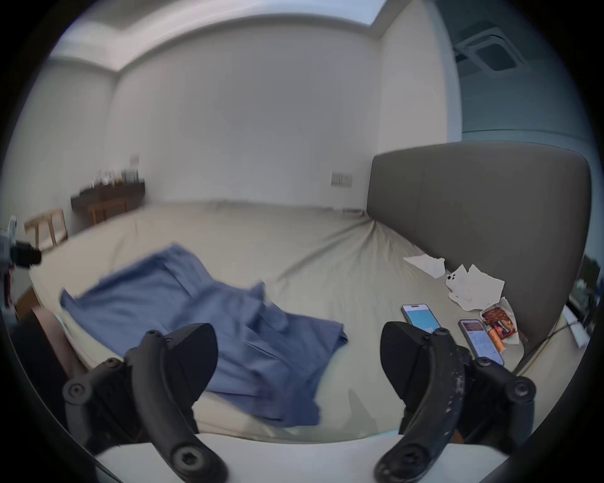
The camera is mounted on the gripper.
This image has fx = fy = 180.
Q1. Depth check: which is nearer the camera, pixel column 422, row 225 or pixel column 400, row 289?
A1. Checking pixel column 422, row 225 against pixel column 400, row 289, the one with less depth is pixel column 400, row 289.

Q2. Estimate the camera's range to pixel column 167, row 228. Answer in centimeters.
A2. The z-distance from the camera to pixel column 167, row 228 is 76.0 cm.

Q3. Is pixel column 211, row 141 set back farther from the camera than pixel column 321, row 262? Yes or no?
A3. yes

Q4. How far is pixel column 184, row 188 from where the picture was taken? Answer in centimeters.
A4. Pixel column 184, row 188 sits 140.2 cm from the camera.

Q5. Tell me the distance from the camera to pixel column 334, row 367. Answer in centimeters.
A5. Relative to the camera, pixel column 334, row 367 sits at a depth of 23.3 cm.

Q6. Estimate the real-world distance between pixel column 321, row 262 and pixel column 400, row 289. Answer in centimeters.
A6. The distance of pixel column 321, row 262 from pixel column 400, row 289 is about 25.8 cm.

Q7. Can you measure pixel column 422, row 225 to pixel column 167, row 228? Answer in centimeters.
A7. Measured point to point, pixel column 422, row 225 and pixel column 167, row 228 are 126.2 cm apart.

Q8. How far do you reckon pixel column 184, row 188 is from pixel column 211, row 141? Answer in centimeters.
A8. The straight-line distance between pixel column 184, row 188 and pixel column 211, row 141 is 50.9 cm.

